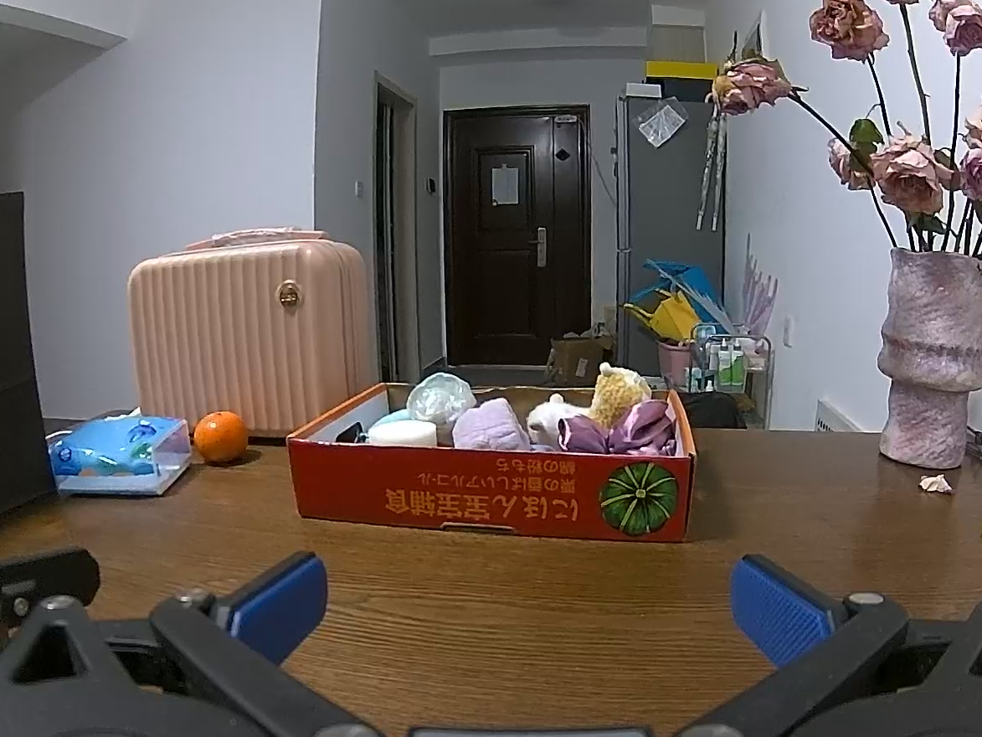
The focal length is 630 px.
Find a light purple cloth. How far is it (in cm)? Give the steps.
Location: (491, 427)
Opposite edges: (453, 426), (519, 424)
Apparent size = sqrt((519 - 453)^2 + (426 - 424)^2) = 66 px
Real size ≈ 5.7 cm
Depth = focal length * real size / apparent size = 630 * 5.7 / 66 = 54.4 cm
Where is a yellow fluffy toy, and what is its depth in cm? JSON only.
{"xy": [619, 389], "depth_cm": 58.9}
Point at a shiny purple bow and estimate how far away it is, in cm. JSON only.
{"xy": [619, 431], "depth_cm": 55.5}
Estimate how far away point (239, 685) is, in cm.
6.3
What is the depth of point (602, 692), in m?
0.303
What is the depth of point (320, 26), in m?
2.535
